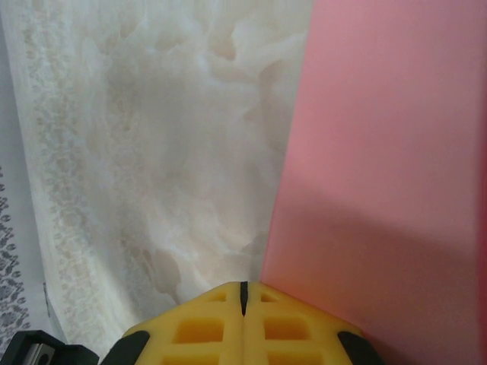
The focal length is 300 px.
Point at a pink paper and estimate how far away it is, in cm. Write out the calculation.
Pixel: (374, 230)
Edges: (282, 178), (478, 183)
Span in the image = sqrt((478 - 282)**2 + (183 - 178)**2) = 196 px
True span ~ 4.1 cm
Depth = focal length * true span / span in the image = 300 * 4.1 / 196 = 6.3 cm
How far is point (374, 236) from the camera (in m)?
0.061
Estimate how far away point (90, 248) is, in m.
0.259
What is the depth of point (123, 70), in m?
0.148
